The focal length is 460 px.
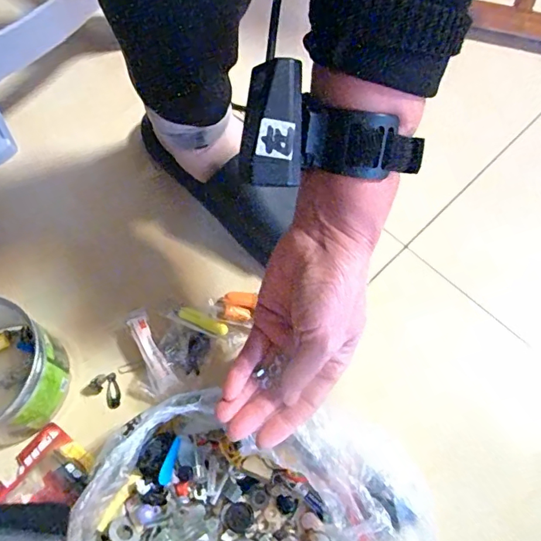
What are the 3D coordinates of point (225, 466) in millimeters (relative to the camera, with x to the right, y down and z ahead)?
(-35, 152, 360)

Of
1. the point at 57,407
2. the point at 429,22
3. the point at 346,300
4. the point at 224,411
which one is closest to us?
the point at 429,22

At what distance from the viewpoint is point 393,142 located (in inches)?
10.25

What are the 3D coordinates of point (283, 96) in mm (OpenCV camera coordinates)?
(7, -95, 254)

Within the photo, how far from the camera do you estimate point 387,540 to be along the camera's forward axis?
0.306 m

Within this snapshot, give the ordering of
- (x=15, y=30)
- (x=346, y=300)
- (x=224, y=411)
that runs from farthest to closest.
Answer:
(x=15, y=30) → (x=224, y=411) → (x=346, y=300)

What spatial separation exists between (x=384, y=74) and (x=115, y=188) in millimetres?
350

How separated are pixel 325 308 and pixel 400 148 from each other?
0.102 metres

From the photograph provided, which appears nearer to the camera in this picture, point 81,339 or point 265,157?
point 265,157

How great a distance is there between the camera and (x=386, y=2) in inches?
8.96

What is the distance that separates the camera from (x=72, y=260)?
1.488 feet

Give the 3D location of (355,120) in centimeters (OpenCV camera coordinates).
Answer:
(4.7, -8.2, 25.5)

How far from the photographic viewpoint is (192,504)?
35.0 centimetres

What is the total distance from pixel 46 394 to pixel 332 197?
28.5 cm

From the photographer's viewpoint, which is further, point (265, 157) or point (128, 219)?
point (128, 219)

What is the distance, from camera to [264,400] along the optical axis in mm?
317

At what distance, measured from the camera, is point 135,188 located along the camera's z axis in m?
0.508

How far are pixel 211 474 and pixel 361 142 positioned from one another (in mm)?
268

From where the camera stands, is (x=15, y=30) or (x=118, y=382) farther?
(x=15, y=30)

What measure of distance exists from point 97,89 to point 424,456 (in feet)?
1.716

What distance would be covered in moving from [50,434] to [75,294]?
12.4cm

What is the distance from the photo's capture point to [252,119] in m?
0.260

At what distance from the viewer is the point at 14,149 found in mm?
496
